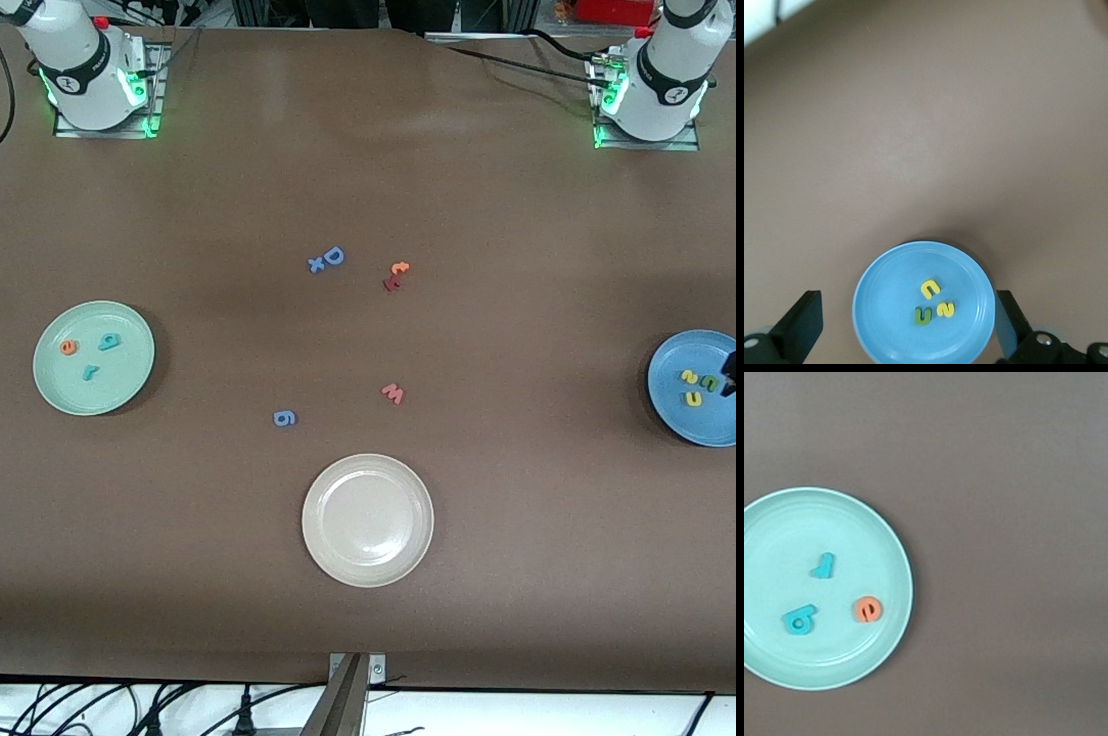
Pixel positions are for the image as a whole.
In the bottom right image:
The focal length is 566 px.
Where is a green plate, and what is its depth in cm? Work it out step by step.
Position in the image: (744, 591)
Endpoints: (810, 487), (810, 690)
Apparent size = 690 − 487 = 203 px
Physical size ≈ 19.9 cm
Distance = focal length × physical size ÷ apparent size = 566 × 19.9 ÷ 203 = 55.5 cm
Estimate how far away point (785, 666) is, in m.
0.564
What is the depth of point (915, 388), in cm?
53.3
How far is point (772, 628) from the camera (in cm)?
56.5
